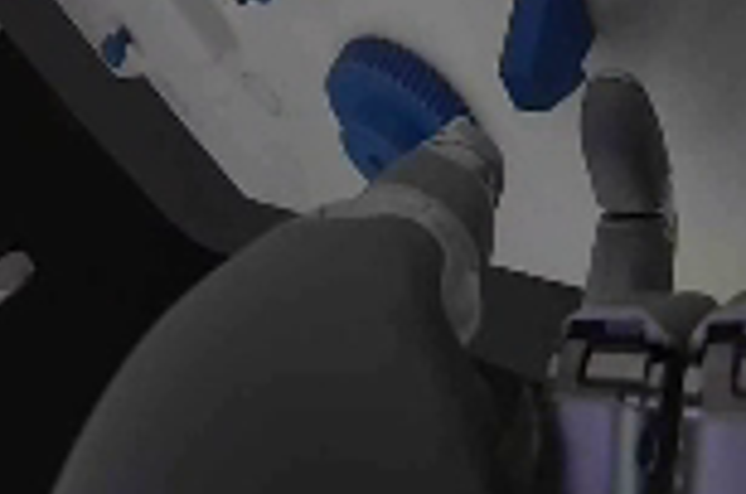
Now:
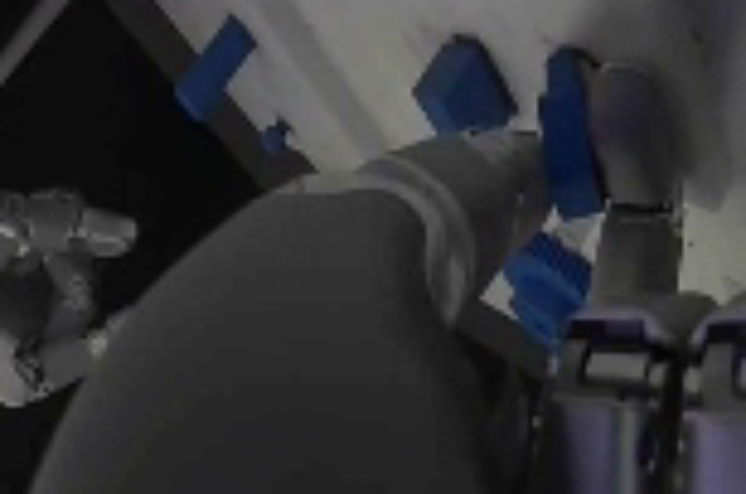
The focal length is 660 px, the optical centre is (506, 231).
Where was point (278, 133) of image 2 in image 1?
[118, 45]
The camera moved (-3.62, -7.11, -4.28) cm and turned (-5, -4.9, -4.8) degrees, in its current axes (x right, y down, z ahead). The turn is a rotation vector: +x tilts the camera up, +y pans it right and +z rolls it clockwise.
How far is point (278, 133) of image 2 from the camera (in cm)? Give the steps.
In image 1: (118, 45)
Lens distortion: too large to triangulate
Depth ≈ 32.7 cm
